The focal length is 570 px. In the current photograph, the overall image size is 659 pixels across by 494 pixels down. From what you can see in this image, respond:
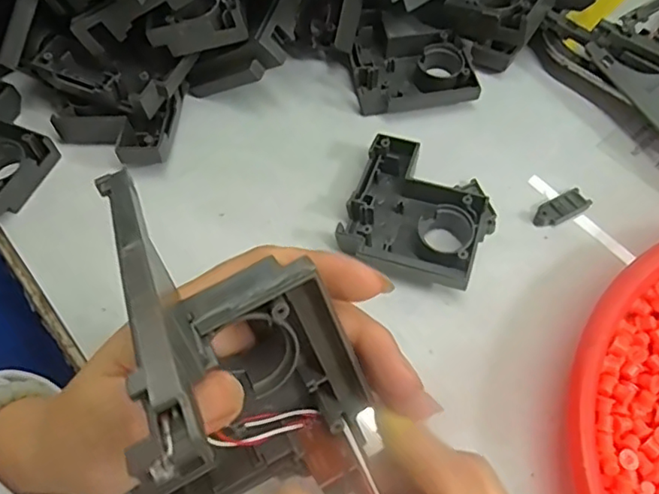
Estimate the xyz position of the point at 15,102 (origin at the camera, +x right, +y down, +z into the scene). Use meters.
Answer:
(-0.211, -0.097, 0.384)

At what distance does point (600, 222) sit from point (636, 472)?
142 mm

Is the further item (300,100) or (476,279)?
(300,100)

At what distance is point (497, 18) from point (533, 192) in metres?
0.113

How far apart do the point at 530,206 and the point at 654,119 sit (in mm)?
94

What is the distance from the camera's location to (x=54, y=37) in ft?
1.155

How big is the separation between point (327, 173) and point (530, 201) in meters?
0.126

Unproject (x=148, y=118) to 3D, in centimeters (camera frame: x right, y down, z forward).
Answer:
(-11.1, -7.9, 35.2)

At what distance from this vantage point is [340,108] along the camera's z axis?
38.4 centimetres

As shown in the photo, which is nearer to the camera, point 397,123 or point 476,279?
point 476,279

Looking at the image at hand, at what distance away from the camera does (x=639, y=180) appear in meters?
0.353

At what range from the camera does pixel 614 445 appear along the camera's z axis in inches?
10.44

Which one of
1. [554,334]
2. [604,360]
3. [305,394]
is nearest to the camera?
[305,394]

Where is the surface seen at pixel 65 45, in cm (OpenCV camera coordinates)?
(-16.3, -12.5, 35.3)

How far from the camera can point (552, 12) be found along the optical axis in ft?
1.235

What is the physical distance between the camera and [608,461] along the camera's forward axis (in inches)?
10.23

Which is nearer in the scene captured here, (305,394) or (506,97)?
(305,394)

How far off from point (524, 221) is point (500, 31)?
4.88 inches

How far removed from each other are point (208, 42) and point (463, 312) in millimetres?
217

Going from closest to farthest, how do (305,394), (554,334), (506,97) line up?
(305,394) → (554,334) → (506,97)

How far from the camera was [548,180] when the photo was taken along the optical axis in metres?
0.355

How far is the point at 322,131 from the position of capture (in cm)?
37.5

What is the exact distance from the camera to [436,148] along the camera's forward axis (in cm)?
36.8
